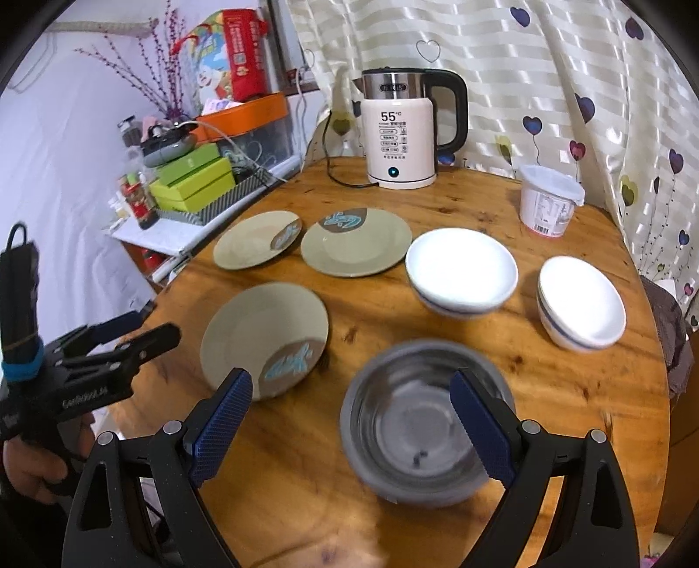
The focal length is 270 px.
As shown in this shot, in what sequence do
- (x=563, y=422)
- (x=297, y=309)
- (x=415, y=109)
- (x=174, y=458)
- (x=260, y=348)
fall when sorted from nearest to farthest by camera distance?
1. (x=174, y=458)
2. (x=563, y=422)
3. (x=260, y=348)
4. (x=297, y=309)
5. (x=415, y=109)

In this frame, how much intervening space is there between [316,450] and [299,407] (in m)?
0.044

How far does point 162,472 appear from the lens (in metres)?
0.048

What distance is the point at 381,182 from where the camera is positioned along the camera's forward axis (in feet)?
1.613

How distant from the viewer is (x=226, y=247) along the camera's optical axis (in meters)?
0.402

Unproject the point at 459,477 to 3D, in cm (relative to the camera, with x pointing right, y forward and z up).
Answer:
(7.8, 14.7, -12.8)

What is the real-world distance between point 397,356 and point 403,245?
0.561 feet

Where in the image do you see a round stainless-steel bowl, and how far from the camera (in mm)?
(426, 421), 202 mm

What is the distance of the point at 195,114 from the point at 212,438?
3.533 feet

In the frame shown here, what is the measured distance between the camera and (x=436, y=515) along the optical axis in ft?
0.479

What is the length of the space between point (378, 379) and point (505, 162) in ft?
1.869

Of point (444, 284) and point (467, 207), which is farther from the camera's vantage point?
point (467, 207)

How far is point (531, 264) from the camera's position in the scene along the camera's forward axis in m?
0.305

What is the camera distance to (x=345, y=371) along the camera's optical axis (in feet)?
0.813

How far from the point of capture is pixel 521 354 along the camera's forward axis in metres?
0.226

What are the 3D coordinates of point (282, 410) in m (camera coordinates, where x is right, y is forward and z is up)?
(-0.061, 0.227, -0.105)

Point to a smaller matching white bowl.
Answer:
[581,302]

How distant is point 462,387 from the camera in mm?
97

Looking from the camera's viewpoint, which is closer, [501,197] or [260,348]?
[260,348]
